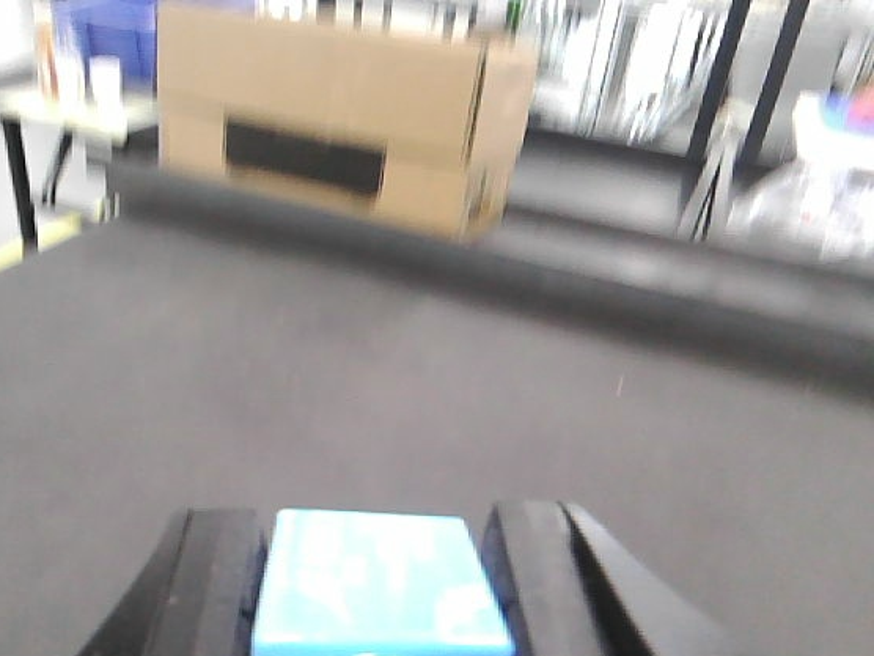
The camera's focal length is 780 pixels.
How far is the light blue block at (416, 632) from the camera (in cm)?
8.5
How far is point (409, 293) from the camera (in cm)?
103.6
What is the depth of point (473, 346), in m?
0.929
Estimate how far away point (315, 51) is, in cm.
101.6
